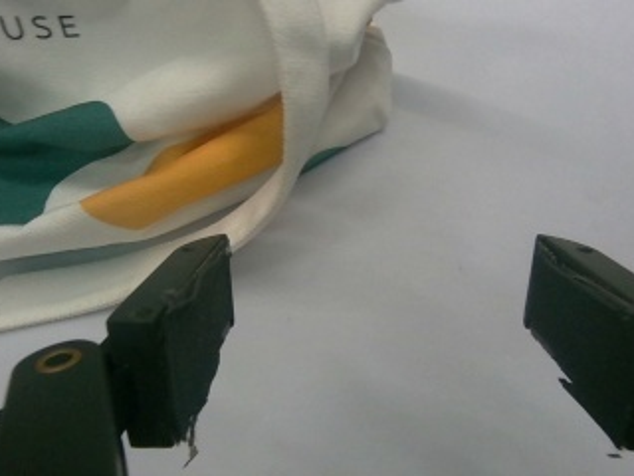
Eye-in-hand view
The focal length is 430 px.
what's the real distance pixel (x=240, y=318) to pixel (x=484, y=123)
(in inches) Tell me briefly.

Best guess: 6.2 in.

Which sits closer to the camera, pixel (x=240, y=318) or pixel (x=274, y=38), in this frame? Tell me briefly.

I'd say pixel (x=274, y=38).

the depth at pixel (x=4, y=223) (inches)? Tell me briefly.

That's 7.0 in.

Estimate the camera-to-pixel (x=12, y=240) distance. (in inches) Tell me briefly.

Roughly 6.5 in from the viewpoint.

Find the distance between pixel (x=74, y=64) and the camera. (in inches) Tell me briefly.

It's 7.3 in away.

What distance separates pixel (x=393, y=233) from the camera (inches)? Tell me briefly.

About 7.4 in.

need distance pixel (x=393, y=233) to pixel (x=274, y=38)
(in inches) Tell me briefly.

Looks like 3.7 in.

